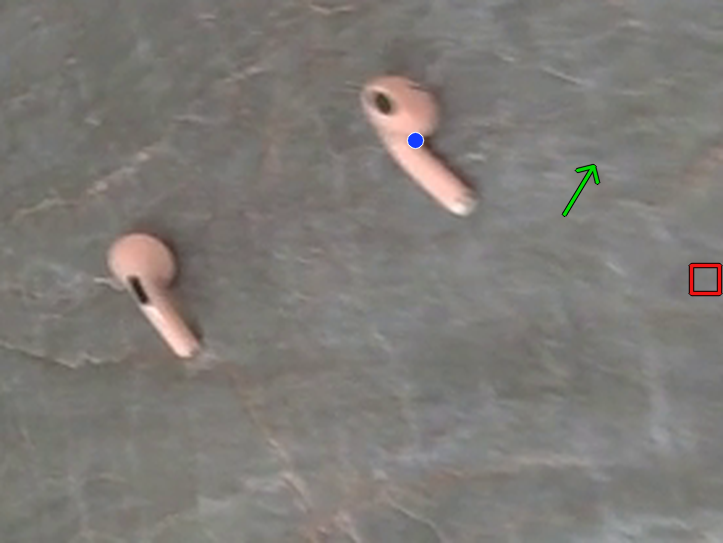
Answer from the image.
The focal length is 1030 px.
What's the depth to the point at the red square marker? About 0.195 meters from the camera.
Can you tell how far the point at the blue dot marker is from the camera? It's 0.222 meters away.
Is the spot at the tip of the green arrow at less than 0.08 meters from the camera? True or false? false
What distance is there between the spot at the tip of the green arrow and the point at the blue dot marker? Close to 0.040 meters.
